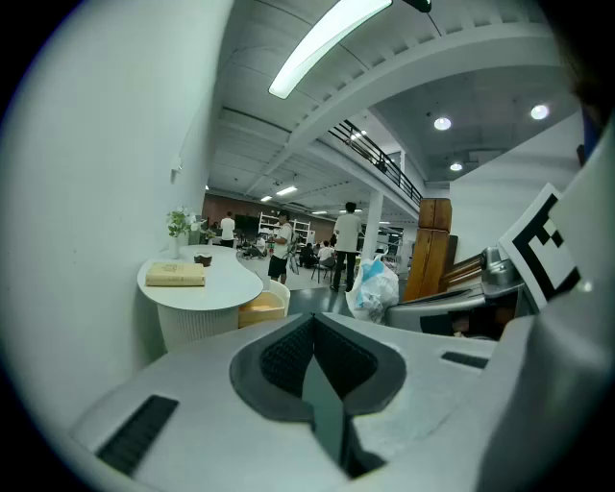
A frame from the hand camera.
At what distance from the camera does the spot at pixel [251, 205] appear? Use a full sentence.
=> From the lens, the spot at pixel [251, 205] is about 5.32 meters away.
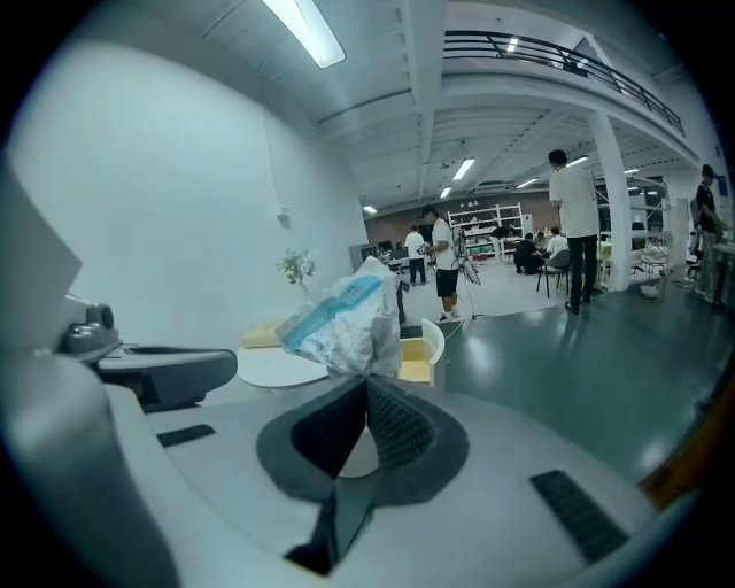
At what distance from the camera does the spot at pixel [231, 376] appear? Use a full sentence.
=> From the lens, the spot at pixel [231, 376] is about 0.12 meters away.
